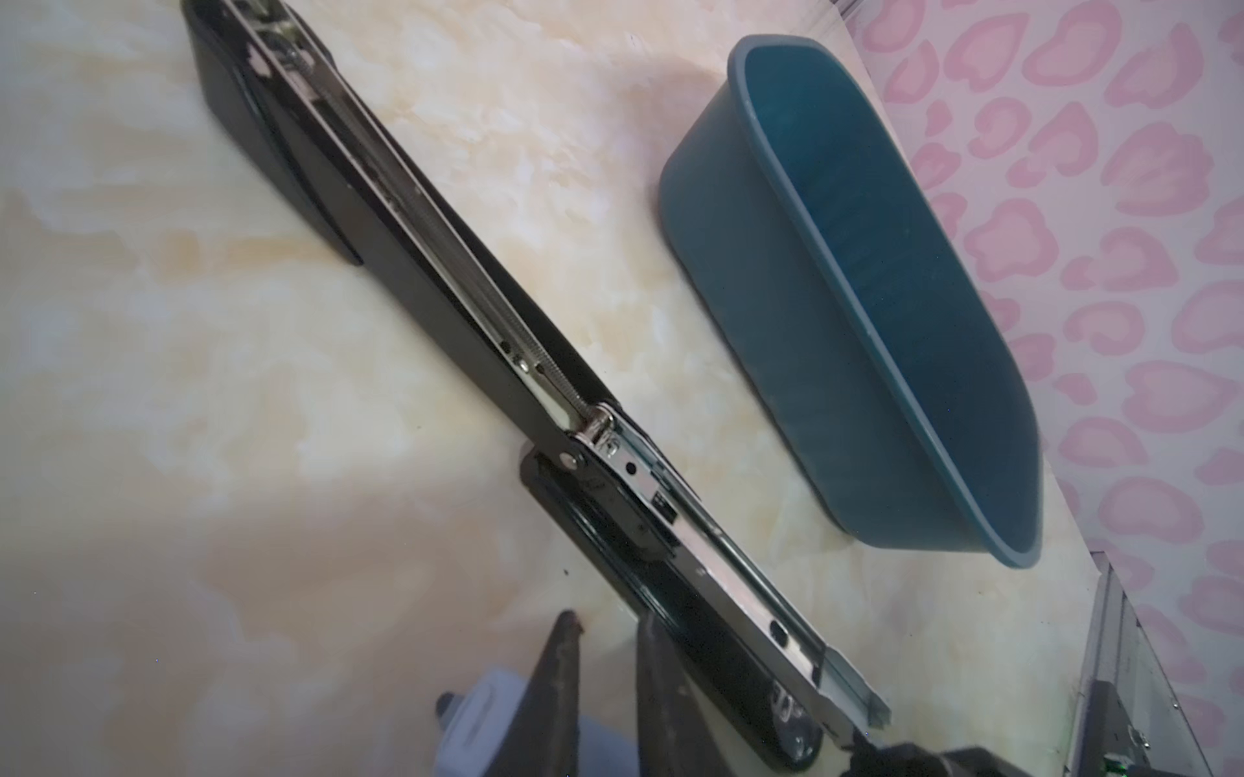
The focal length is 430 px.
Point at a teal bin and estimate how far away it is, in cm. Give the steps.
Position in the image: (805, 236)
Edges: (721, 88), (987, 550)
Size in the image = sqrt((987 - 721)**2 + (550 - 88)**2) = 533 px
Actual size ~ 19.6 cm
Distance = focal length * actual size / size in the image = 430 * 19.6 / 533 = 15.8 cm
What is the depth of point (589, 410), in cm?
12.9
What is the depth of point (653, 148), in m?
0.236
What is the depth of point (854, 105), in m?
0.256
